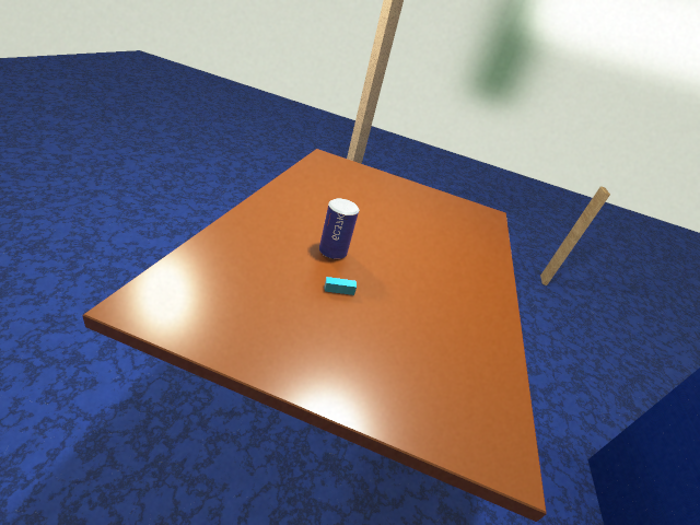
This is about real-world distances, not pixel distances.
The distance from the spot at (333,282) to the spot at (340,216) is 14.0 cm.
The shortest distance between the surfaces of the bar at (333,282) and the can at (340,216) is 8.9 cm.
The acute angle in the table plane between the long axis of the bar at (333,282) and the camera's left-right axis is 4°.
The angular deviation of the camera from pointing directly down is 55°.
